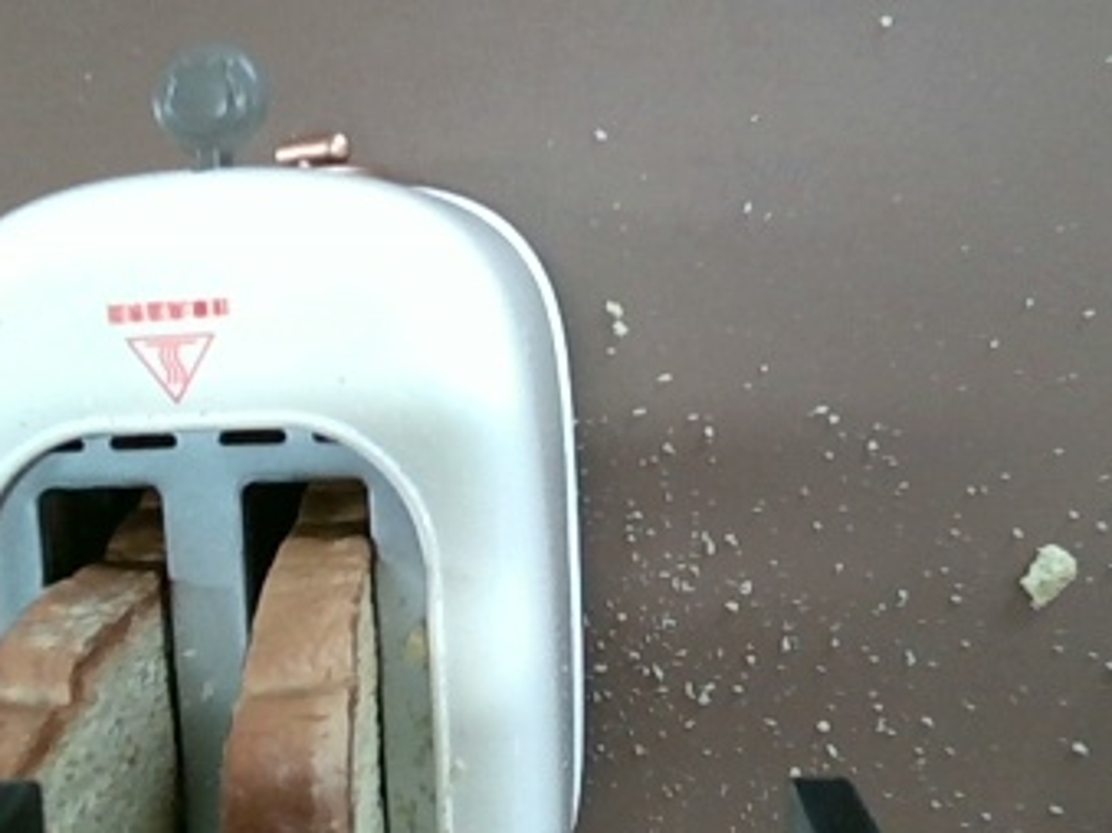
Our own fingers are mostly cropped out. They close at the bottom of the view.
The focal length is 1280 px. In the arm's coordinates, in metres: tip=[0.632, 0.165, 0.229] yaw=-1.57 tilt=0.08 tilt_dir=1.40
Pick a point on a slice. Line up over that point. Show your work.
Slice: pixel (70, 710)
Where the gripper would land: (482, 620)
Offset right in the image ≈ -0.065 m
Offset up in the image ≈ -0.003 m
Image right, in the arm's axes = (cos(yaw), sin(yaw)) = (cos(-1.57), sin(-1.57)) = (0.001, -1.000)
Image up, in the arm's axes = (-sin(yaw), cos(yaw)) = (1.000, 0.001)
Move = offset right · image right + offset up · image up = -0.065 · (0.001, -1.000) + (-0.003) · (1.000, 0.001) = (-0.003, 0.065) m
Target = tip + move = (0.632, 0.165) + (-0.003, 0.065) = (0.629, 0.230) m
Length of the move = √((-0.003)² + 0.065²) = 0.065 m
Lined up before the move (within 0.02 m)? 0.065 ≥ 0.02, so no
